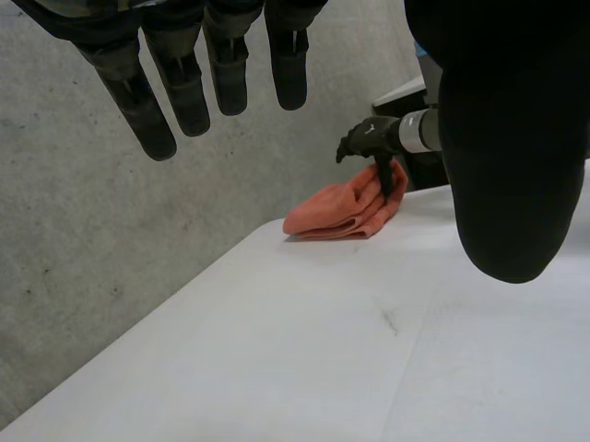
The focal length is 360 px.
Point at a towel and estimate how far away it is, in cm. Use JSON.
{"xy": [353, 209], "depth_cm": 61.8}
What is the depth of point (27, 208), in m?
0.576
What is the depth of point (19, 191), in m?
0.571
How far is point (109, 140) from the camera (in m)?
0.696
